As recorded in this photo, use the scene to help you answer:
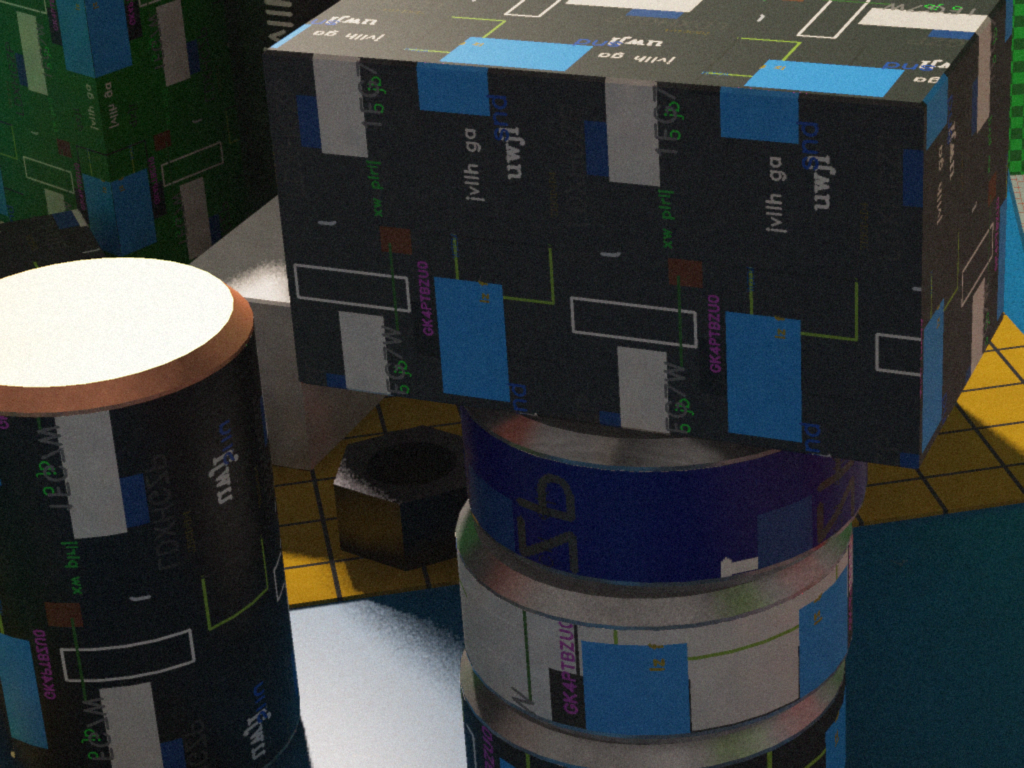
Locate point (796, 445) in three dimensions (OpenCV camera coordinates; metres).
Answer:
(0.054, 0.012, 0.459)

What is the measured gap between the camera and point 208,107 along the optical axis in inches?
31.29

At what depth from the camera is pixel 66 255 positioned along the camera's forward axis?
0.749m

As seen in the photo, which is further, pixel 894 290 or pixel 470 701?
pixel 470 701

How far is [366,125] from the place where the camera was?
46.6 centimetres

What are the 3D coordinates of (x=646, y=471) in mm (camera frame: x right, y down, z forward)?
(26, 17, 468)

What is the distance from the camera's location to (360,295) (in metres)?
0.484

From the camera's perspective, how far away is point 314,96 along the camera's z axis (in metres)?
0.468

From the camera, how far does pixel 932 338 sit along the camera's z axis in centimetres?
44.7

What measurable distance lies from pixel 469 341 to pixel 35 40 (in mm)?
342

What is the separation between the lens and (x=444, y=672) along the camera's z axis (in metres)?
0.591

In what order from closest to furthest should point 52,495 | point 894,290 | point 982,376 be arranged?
point 894,290
point 52,495
point 982,376

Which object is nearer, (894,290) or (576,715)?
(894,290)

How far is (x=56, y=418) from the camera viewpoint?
1.622ft

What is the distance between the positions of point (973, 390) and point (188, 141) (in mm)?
269

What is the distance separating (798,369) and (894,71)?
2.29 inches

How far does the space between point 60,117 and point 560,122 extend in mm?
366

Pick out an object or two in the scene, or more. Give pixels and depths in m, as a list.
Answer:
- box [651,210]: 0.449 m
